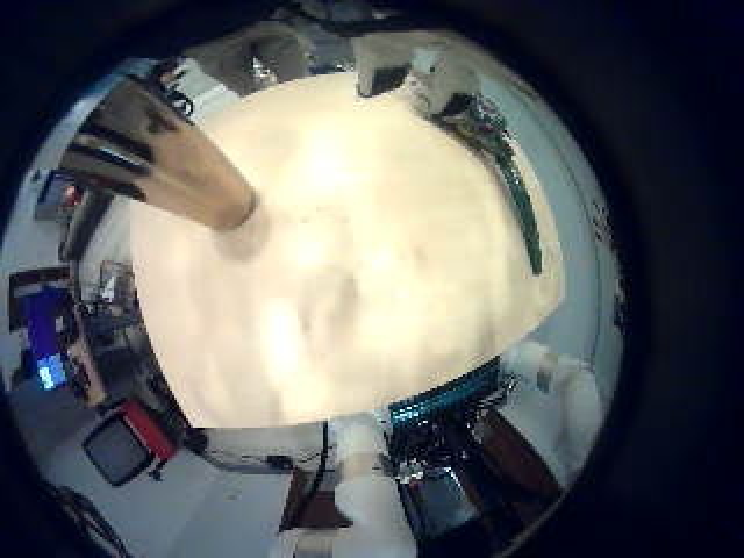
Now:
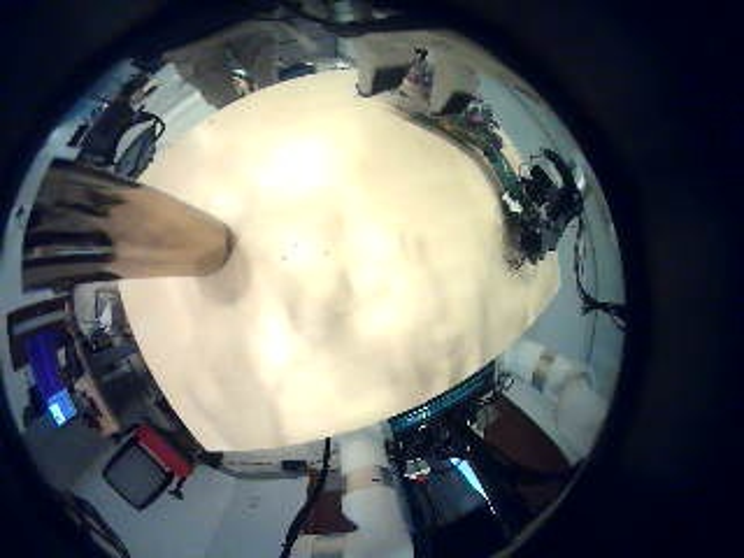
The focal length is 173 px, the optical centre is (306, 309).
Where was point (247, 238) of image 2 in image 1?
[271, 201]
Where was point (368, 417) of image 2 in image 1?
[371, 399]
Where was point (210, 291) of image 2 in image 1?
[225, 247]
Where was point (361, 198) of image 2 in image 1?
[382, 179]
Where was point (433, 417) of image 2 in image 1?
[433, 415]
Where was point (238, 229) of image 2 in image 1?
[261, 193]
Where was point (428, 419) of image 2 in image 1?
[428, 417]
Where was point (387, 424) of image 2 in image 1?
[387, 412]
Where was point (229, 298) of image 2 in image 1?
[243, 256]
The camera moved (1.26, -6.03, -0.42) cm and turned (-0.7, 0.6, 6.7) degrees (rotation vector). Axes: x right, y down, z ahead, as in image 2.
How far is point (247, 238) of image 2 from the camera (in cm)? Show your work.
In image 1: (271, 201)
Lens distortion: too large to triangulate
Depth: about 25.8 cm
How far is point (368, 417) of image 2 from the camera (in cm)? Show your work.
In image 1: (371, 399)
Lens distortion: too large to triangulate
Depth: about 28.9 cm
